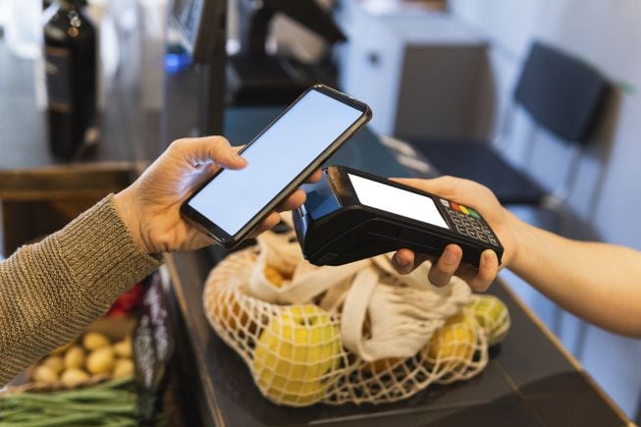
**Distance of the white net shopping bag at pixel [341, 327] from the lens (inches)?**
Somewhere near 48.3 inches.

